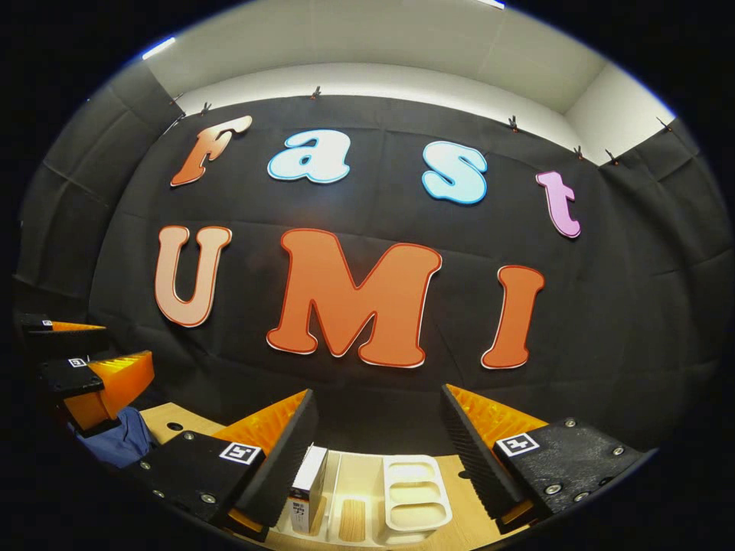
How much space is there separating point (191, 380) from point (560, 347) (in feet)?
3.56

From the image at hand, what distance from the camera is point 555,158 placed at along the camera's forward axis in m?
0.67

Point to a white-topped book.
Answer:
[309,478]

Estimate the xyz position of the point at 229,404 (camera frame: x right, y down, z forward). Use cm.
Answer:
(-39.4, 41.2, 52.8)

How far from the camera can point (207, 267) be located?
1.733 feet

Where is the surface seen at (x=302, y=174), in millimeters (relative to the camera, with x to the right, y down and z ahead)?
(-173, -303, 587)

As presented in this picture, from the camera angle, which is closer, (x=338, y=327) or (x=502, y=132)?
(x=338, y=327)

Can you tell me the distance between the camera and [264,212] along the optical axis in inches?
22.01

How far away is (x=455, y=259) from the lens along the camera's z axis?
1.787ft

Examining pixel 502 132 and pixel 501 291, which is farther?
pixel 502 132

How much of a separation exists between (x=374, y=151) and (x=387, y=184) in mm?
146

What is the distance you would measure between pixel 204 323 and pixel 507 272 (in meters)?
0.79

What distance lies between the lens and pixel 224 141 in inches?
23.72

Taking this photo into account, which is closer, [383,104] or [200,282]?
[200,282]

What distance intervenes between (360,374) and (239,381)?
1.060ft

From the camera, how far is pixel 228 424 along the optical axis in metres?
0.53

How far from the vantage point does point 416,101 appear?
66.3cm

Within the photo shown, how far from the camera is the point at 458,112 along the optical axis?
2.251ft
